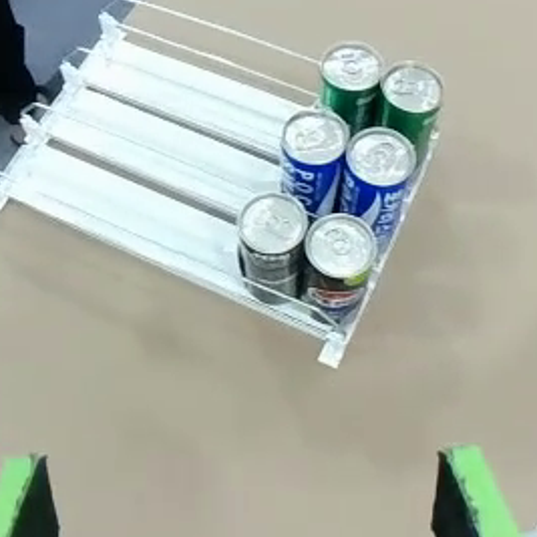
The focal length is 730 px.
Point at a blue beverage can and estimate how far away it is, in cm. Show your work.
Pixel: (316, 133)
Edges: (282, 156), (340, 166)
Apparent size = √((340 - 282)² + (166 - 156)²) = 59 px
Real size ≈ 4.4 cm
Distance from the camera = focal length · real size / apparent size = 730 · 4.4 / 59 = 54.4 cm
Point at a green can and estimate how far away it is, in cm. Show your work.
Pixel: (352, 67)
Edges: (322, 89), (379, 89)
Apparent size = 379 - 322 = 57 px
Real size ≈ 4.6 cm
Distance from the camera = focal length · real size / apparent size = 730 · 4.6 / 57 = 58.9 cm
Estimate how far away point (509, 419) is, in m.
0.587
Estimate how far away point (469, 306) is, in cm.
63.2
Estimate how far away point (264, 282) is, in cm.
57.7
